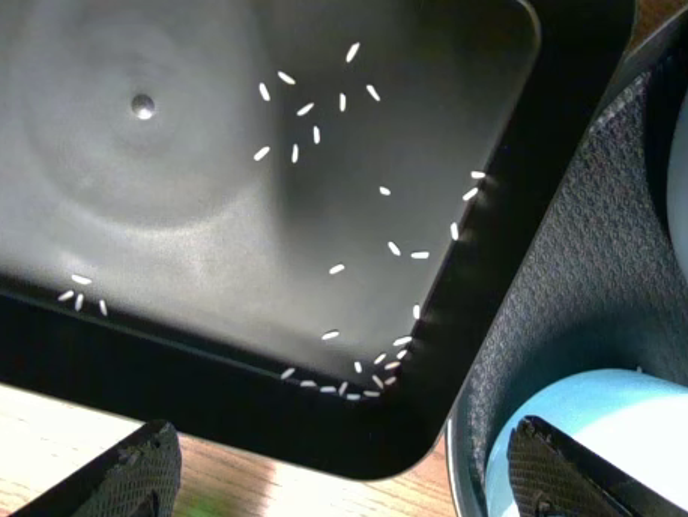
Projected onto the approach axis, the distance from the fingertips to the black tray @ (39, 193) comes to 11.9 cm.
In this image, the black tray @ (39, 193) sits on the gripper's left.
